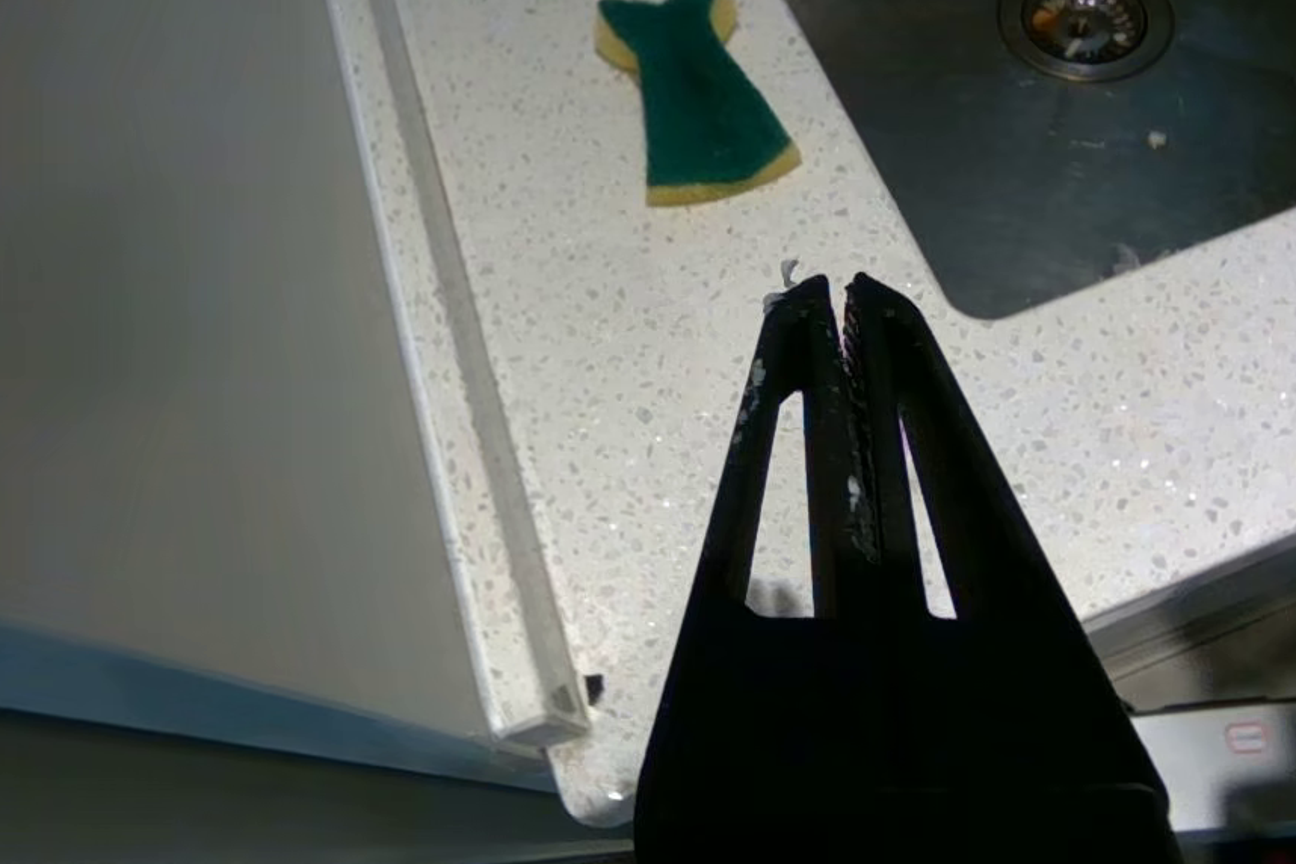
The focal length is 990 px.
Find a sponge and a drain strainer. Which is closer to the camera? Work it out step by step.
Sponge: at (724, 148), depth ≈ 32.7 cm
Drain strainer: at (1086, 8), depth ≈ 66.0 cm
Depths: 32.7 < 66.0
Closer: sponge
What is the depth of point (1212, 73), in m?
0.63
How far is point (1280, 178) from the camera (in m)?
0.59
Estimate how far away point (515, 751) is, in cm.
24.6
